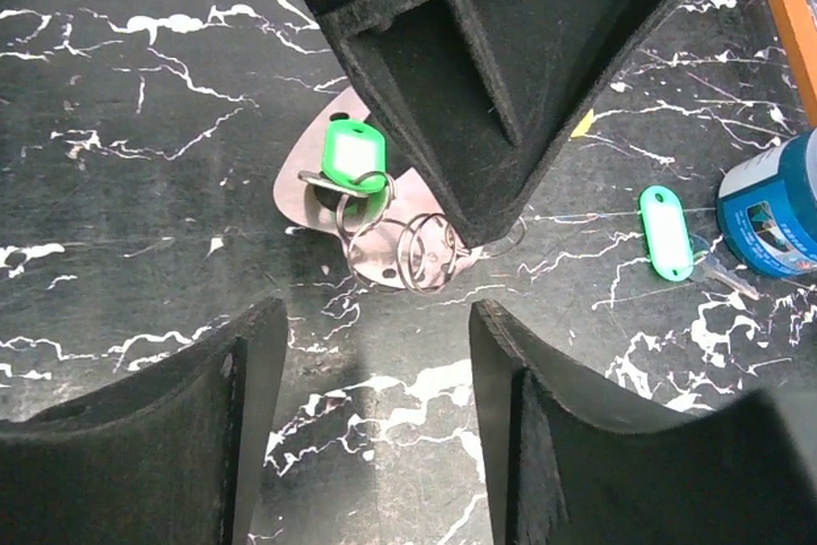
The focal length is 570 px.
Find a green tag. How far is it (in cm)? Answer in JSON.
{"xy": [661, 209], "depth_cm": 28.1}
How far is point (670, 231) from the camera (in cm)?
27.8
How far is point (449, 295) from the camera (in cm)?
23.9
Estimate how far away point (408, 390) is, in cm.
22.3
